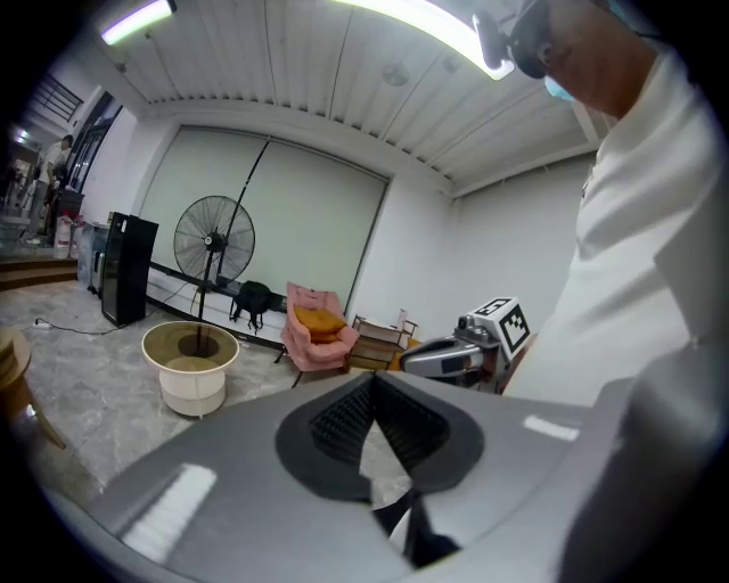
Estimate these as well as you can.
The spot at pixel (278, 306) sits 2.1 m from the camera.
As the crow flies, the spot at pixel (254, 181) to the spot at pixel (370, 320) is 2.3 m.
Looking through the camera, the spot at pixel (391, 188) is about 2.1 m away.
